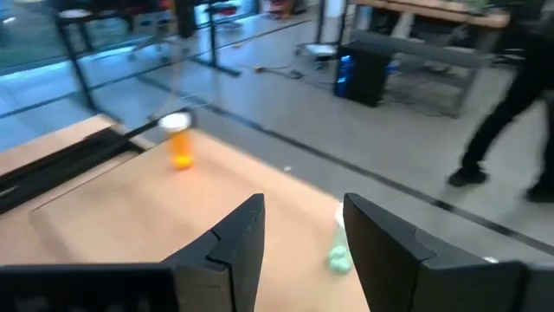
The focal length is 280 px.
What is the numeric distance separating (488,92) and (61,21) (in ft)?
13.14

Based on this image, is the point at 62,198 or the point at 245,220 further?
the point at 62,198

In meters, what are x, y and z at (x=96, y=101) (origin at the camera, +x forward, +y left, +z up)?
(2.448, 1.642, 0.474)

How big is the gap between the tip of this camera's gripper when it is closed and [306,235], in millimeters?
169

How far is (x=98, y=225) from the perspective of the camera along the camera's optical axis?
261mm

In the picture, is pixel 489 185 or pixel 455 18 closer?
pixel 489 185

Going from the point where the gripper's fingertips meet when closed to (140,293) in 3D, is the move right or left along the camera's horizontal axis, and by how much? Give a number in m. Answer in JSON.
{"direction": "left", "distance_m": 0.029}

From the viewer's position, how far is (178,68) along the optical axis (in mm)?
3193

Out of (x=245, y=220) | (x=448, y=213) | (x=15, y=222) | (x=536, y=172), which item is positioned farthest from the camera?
(x=536, y=172)

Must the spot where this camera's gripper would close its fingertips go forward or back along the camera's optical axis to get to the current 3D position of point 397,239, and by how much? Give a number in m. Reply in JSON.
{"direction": "back", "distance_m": 0.041}

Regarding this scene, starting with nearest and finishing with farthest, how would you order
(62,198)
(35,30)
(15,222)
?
(62,198) → (15,222) → (35,30)

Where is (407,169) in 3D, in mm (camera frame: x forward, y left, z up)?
(1962, -871, -96)

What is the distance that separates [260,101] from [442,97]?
1875 mm

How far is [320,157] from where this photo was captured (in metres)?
2.02

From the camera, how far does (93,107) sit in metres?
2.31

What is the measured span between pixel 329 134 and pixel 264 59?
1728 mm

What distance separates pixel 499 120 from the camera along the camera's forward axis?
5.337ft

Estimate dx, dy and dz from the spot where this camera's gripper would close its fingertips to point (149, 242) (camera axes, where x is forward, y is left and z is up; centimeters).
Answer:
(14.1, 13.0, -5.9)

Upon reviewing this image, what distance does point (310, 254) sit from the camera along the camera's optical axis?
0.825 ft

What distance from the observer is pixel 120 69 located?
3.02 meters

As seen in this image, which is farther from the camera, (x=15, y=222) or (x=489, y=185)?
(x=489, y=185)

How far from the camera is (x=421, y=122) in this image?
98.51 inches

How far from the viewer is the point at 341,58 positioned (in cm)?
264.9

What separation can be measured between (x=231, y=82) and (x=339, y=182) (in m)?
1.74

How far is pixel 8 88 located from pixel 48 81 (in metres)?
0.30

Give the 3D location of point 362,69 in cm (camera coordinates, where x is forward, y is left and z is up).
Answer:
(259.0, -73.3, 79.5)

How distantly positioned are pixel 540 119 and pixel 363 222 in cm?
360.8
